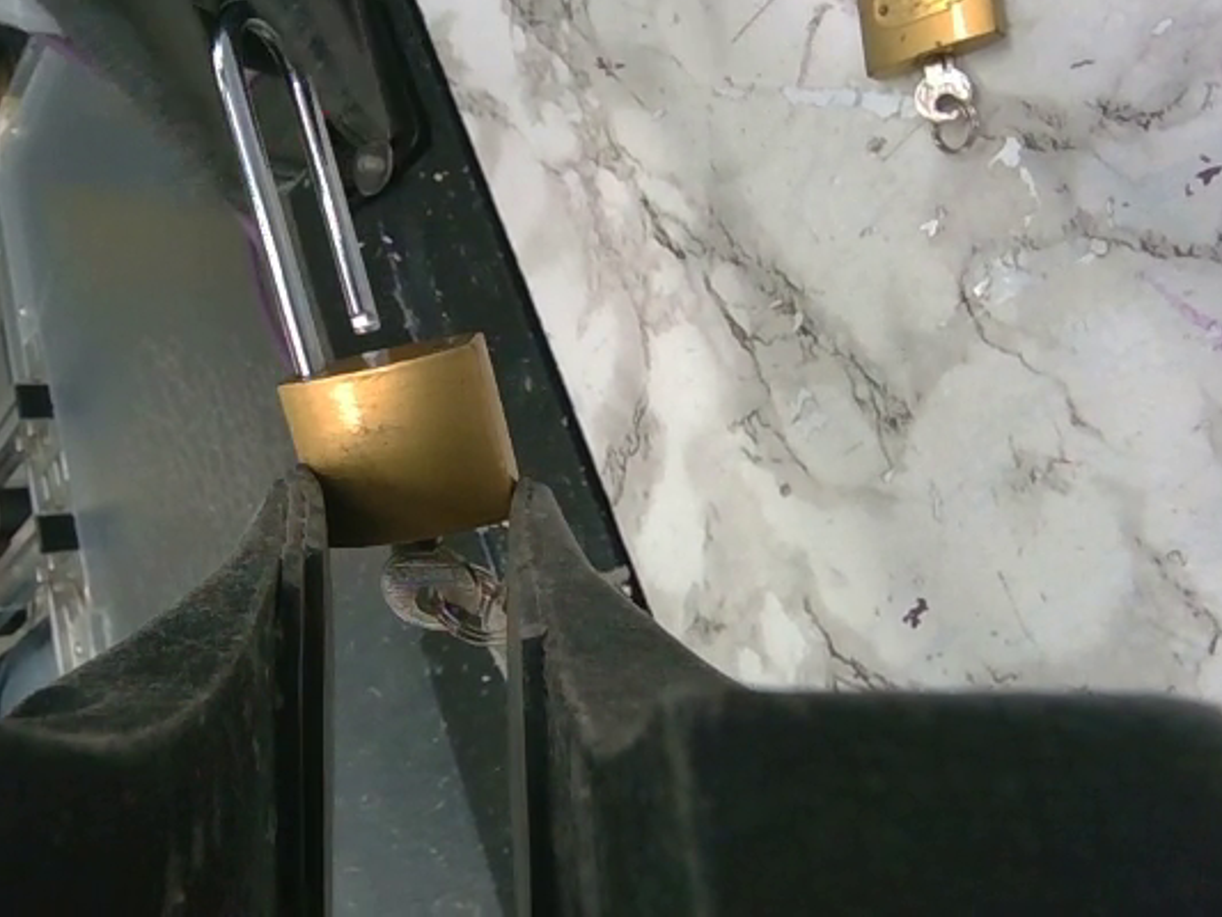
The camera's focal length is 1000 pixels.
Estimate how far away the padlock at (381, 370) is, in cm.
14.4
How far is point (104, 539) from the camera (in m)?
0.731
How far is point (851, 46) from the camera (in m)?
0.304
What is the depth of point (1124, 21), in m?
0.250
